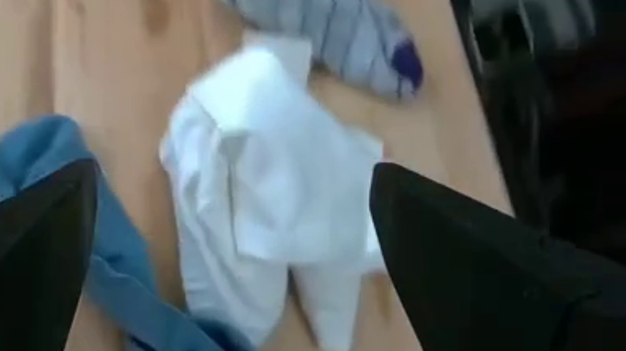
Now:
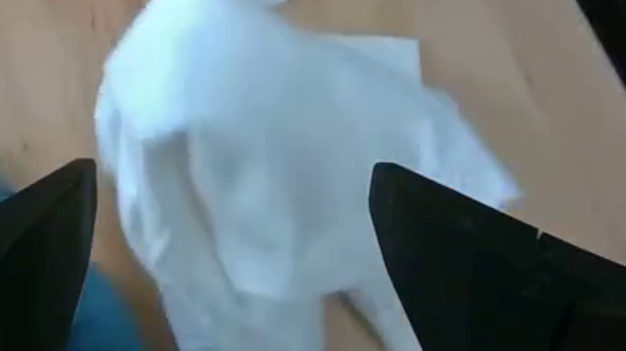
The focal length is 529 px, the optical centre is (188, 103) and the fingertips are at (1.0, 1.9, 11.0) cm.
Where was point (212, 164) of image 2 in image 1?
[253, 162]
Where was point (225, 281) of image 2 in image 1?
[233, 242]
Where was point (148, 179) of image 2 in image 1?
[212, 159]
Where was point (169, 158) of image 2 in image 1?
[227, 151]
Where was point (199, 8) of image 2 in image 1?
[268, 69]
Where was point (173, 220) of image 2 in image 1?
[215, 190]
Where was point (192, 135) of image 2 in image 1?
[249, 140]
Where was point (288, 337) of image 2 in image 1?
[261, 296]
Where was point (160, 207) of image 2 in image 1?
[212, 179]
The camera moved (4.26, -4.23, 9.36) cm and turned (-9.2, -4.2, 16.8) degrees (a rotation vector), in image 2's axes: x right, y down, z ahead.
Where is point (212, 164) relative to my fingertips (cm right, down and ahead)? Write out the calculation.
In image 1: (253, 162)
Lens distortion: small
Corrected for the turn = (253, 162) rotated by (9.2, 4.2, -16.8) degrees = (294, 51)
Parallax in y = 51 - 164 = -113 px
Pixels from centre = 51 - 103 = -52 px
Depth = (focal length * move down - pixels from centre * move ahead) / parallax = (529 * (-4.23) - (-52) * 9.36) / (-113) = (-2237.67 - (-486.72)) / (-113) = -1750.95 / (-113) = 15.5 cm
Right of the camera = (x - centre x) * depth / focal length = (212 - 188) * 15.5 / 529 = 0.7 cm
Down from the camera = (y - centre y) * depth / focal length = (164 - 103) * 15.5 / 529 = 1.8 cm
Offset = (right, down, depth) - fingertips = (0.7, 1.8, 15.5) - (1.0, 1.9, 11.0) = (-0.3, -0.1, 4.5) cm
Between the fingers? no
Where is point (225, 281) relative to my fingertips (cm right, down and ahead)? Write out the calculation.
In image 1: (233, 242)
Lens distortion: small
Corrected for the turn = (233, 242) rotated by (9.2, 4.2, -16.8) degrees = (296, 132)
Parallax in y = 132 - 281 = -149 px
Pixels from centre = 132 - 103 = 29 px
Depth = (focal length * move down - pixels from centre * move ahead) / parallax = (529 * (-4.23) - 29 * 9.36) / (-149) = (-2237.67 - 271.44) / (-149) = -2509.11 / (-149) = 16.8 cm
Right of the camera = (x - centre x) * depth / focal length = (225 - 188) * 16.8 / 529 = 1.2 cm
Down from the camera = (y - centre y) * depth / focal length = (281 - 103) * 16.8 / 529 = 5.7 cm
Offset = (right, down, depth) - fingertips = (1.2, 5.7, 16.8) - (1.0, 1.9, 11.0) = (0.2, 3.8, 5.8) cm
Between the fingers? no
